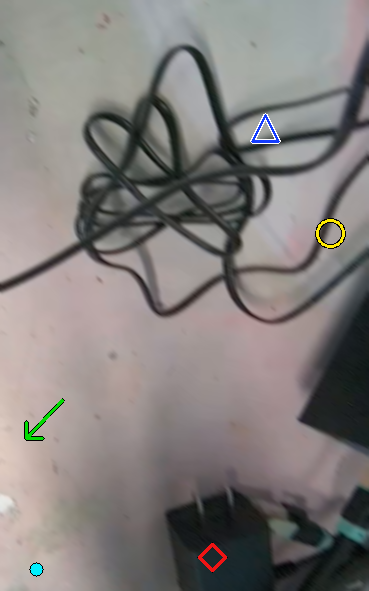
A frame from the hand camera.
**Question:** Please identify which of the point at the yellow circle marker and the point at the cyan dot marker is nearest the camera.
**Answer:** The point at the cyan dot marker.

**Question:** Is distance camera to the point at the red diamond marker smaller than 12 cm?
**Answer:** no

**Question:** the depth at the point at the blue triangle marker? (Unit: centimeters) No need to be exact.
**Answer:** About 21 cm from the camera.

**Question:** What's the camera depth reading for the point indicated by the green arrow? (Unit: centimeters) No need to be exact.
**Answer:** Maybe 18 cm.

